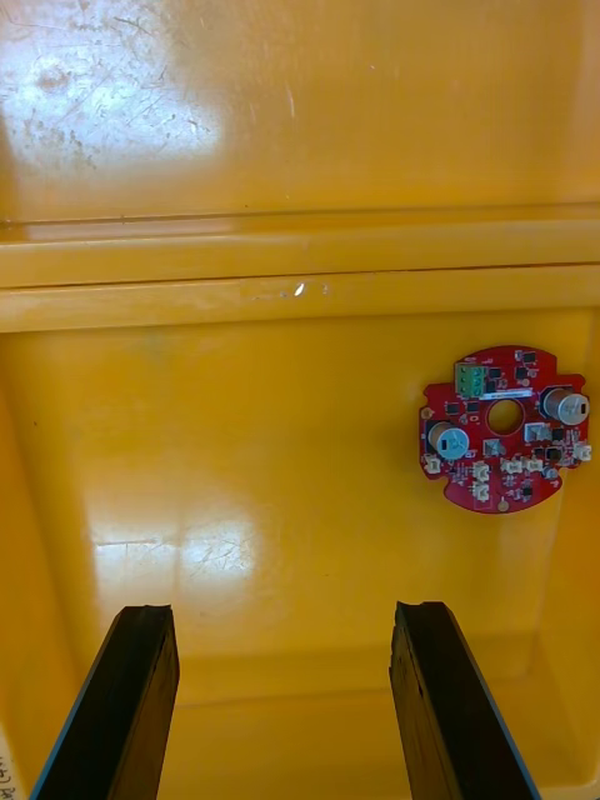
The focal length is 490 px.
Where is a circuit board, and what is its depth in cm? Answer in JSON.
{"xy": [459, 431], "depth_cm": 23.9}
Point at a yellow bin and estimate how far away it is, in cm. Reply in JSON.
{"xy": [225, 301], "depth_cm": 17.3}
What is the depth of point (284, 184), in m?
0.220
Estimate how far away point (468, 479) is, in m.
0.260
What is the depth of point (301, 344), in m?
0.244
